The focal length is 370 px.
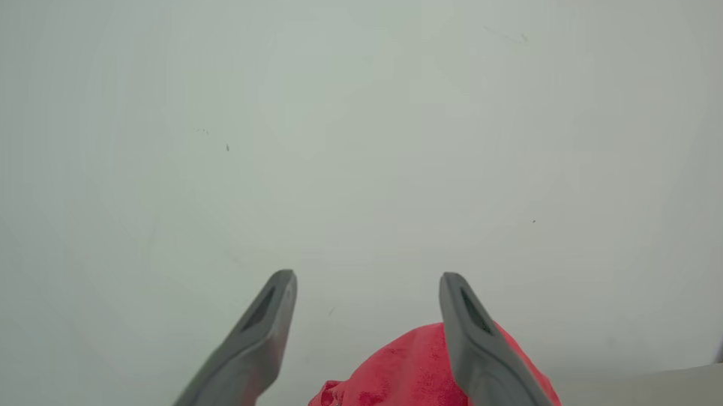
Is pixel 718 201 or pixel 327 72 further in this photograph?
pixel 718 201

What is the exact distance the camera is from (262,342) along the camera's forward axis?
0.081 m

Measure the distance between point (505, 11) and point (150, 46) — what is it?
51.2cm

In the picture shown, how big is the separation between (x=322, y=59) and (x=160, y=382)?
1.813ft

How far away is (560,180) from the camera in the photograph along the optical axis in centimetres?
68.6

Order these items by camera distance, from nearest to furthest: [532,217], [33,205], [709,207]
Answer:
[33,205] < [532,217] < [709,207]

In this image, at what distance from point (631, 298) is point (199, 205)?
914mm

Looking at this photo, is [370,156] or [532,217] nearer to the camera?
[370,156]

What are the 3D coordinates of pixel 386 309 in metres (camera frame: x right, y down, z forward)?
(0.044, 0.191, 0.638)

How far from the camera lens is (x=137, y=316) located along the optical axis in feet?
1.742

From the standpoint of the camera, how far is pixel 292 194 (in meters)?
0.565

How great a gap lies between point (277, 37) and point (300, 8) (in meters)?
0.049

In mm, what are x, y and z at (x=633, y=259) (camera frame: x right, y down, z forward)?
(598, 121, 770)

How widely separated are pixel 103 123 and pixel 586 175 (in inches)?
31.04

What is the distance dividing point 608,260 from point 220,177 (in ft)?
2.538

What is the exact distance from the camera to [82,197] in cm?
49.3

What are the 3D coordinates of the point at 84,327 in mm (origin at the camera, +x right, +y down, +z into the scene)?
(-402, 179, 513)

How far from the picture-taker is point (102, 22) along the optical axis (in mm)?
477

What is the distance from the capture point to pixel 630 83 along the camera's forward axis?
2.267 feet

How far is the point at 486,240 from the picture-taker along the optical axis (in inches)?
26.24

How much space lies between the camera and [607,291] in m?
0.765

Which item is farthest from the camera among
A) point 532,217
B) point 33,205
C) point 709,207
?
point 709,207

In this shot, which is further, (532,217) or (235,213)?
(532,217)
